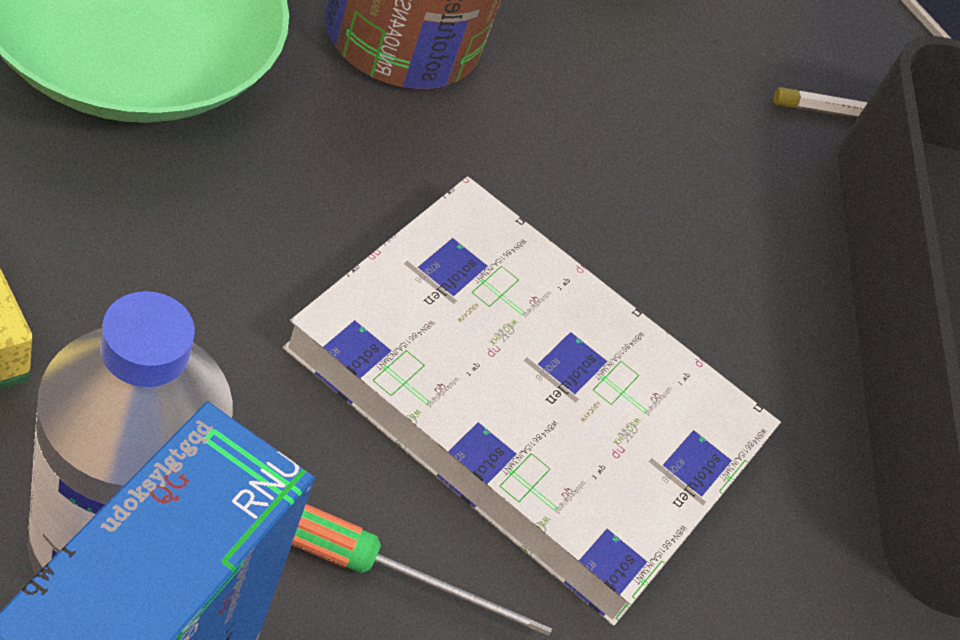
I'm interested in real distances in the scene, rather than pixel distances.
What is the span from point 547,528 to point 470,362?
3.46 inches

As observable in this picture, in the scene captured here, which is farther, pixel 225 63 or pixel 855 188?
pixel 855 188

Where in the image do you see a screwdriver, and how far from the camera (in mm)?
[363,553], 643 mm

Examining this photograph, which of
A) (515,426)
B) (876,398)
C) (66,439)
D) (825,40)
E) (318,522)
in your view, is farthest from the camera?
(825,40)

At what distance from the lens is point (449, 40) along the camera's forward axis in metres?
0.80

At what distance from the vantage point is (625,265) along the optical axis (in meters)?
0.80

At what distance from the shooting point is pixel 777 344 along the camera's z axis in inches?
31.23

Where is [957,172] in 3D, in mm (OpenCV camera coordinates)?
(279, -86, 904)

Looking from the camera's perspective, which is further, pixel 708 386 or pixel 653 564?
pixel 708 386

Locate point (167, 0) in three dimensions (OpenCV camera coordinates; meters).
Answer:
(-0.164, -0.168, 0.813)

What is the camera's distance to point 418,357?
0.70 m

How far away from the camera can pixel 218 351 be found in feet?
2.30

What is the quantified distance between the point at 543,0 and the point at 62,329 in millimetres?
362

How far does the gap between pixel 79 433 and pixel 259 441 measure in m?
0.10

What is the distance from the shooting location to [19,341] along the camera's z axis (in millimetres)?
640

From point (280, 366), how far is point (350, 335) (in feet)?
0.12

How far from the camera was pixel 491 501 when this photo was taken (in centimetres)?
68.0

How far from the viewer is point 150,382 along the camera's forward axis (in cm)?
51.5
